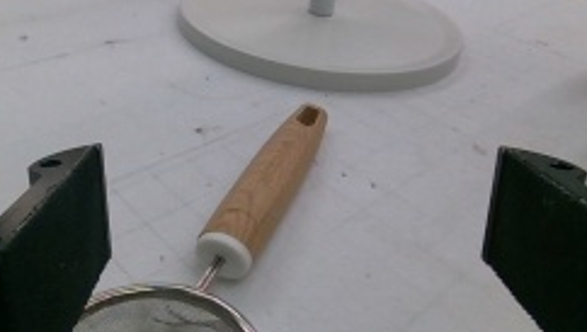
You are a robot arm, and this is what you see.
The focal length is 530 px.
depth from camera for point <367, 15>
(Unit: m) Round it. 0.41 m
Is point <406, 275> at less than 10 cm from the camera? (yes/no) no
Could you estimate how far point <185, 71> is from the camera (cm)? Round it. 32 cm
